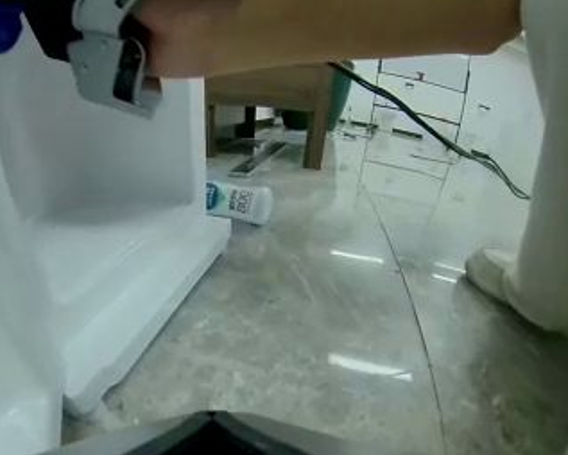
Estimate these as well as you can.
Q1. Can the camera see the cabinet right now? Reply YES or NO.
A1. YES

